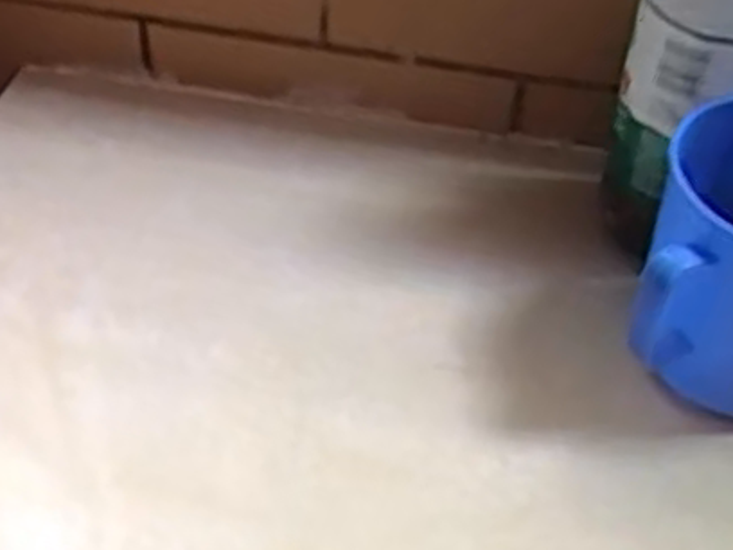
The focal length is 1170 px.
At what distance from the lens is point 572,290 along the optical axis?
530 millimetres

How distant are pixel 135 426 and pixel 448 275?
16.0 cm

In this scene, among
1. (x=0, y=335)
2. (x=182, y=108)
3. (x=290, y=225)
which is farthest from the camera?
(x=182, y=108)

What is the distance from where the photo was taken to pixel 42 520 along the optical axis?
0.433m

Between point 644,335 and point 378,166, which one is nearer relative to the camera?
point 644,335

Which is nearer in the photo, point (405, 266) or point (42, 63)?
point (405, 266)

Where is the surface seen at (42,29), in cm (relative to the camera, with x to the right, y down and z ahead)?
(-17.4, -13.2, 61.7)

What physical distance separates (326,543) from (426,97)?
254mm

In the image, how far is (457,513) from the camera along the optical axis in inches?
17.51

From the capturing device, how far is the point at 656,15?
1.559ft

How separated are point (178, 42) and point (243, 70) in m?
0.038

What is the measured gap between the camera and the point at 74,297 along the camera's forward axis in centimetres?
52.4

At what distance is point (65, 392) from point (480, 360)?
175 millimetres

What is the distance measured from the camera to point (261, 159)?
0.591 m

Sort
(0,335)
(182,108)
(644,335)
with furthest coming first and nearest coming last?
(182,108), (0,335), (644,335)

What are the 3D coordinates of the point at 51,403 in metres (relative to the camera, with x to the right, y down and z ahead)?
(-0.131, 0.053, 0.477)

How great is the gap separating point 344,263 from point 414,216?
0.044 metres

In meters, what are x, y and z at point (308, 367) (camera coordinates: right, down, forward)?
(-0.025, 0.039, 0.491)

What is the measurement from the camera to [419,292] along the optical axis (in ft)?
1.730

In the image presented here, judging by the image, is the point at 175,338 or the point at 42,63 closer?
the point at 175,338

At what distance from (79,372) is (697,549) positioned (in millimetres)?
256

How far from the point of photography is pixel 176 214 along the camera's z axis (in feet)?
1.864

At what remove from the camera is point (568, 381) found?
0.492m
